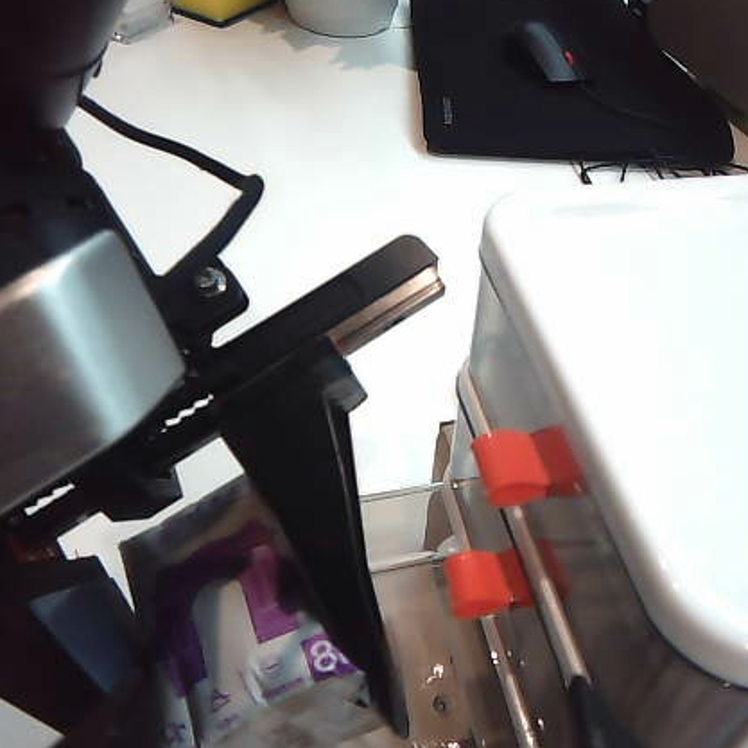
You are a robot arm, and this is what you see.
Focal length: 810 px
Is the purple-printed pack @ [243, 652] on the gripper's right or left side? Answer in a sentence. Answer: For alignment with the purple-printed pack @ [243, 652], the direction of travel is left.
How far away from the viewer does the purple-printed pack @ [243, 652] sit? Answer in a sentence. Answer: Relative to the camera, the purple-printed pack @ [243, 652] sits at a depth of 177 mm.
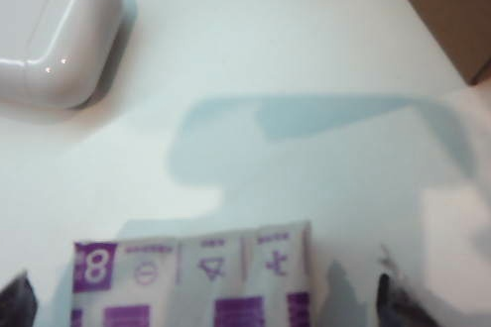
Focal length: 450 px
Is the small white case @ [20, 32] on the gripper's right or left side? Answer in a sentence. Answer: For alignment with the small white case, the direction of travel is left.
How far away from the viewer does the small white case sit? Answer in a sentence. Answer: Relative to the camera, the small white case sits at a depth of 124 mm.
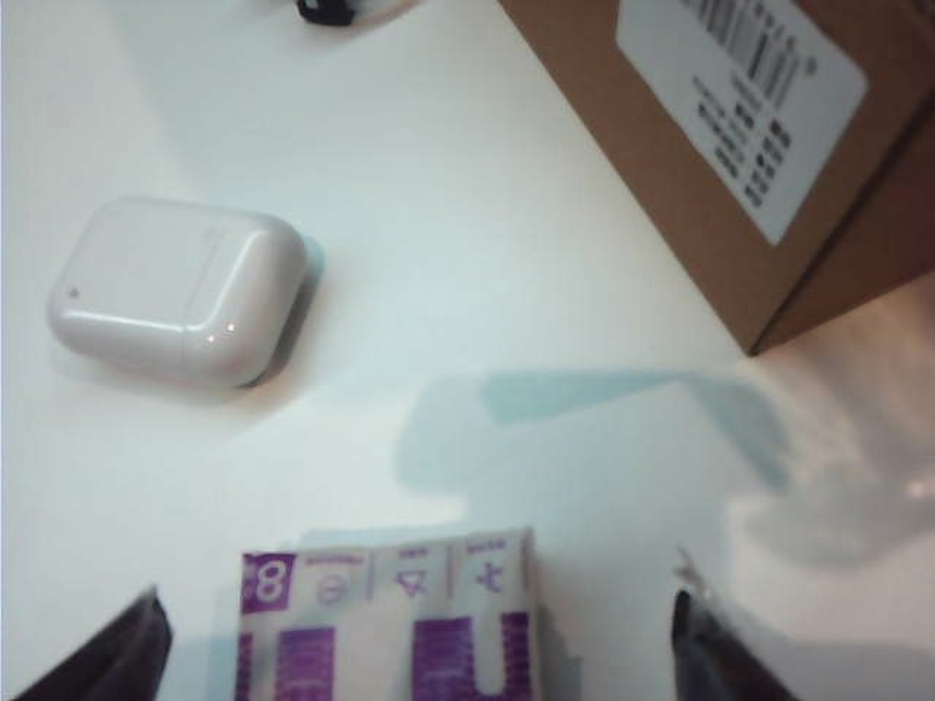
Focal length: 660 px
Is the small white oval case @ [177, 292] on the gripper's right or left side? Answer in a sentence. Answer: For alignment with the small white oval case, the direction of travel is left.
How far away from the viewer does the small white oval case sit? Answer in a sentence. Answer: Relative to the camera, the small white oval case sits at a depth of 146 mm.
